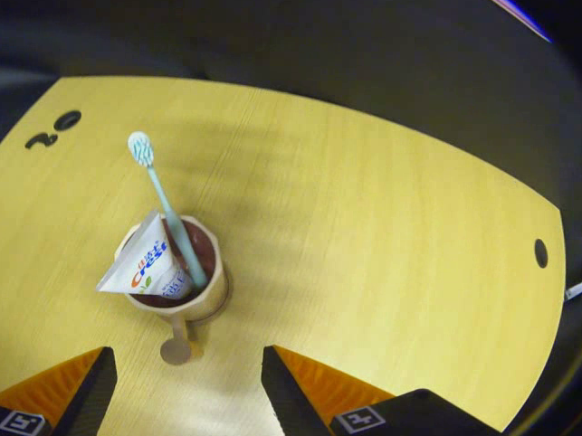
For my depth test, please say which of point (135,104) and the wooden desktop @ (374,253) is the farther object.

point (135,104)

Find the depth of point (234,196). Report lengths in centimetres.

32.8 centimetres

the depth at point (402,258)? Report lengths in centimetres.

32.0 centimetres

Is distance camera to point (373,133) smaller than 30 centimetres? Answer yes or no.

no

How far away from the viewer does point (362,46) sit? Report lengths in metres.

0.277 metres

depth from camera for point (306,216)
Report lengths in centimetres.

32.8 centimetres

